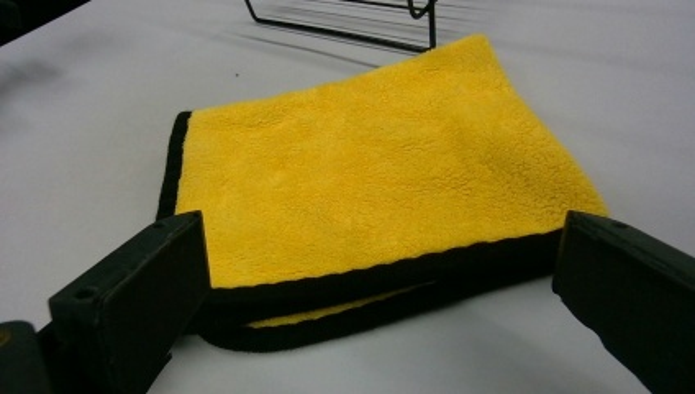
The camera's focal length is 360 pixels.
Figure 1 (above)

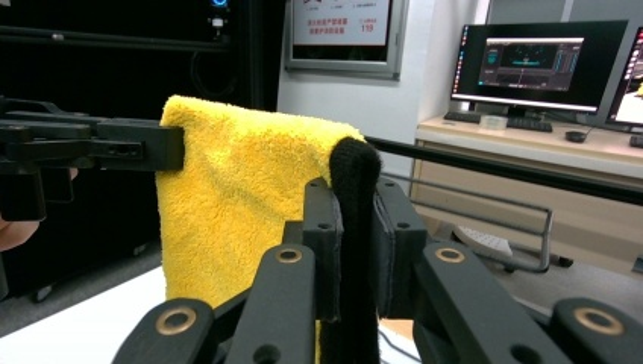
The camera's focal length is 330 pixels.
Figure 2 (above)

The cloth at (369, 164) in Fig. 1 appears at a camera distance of 189 mm.
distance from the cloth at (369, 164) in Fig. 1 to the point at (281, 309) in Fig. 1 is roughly 85 mm
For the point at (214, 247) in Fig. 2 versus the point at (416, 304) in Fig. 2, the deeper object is the point at (214, 247) in Fig. 2.
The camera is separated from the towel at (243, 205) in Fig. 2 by 164 mm.
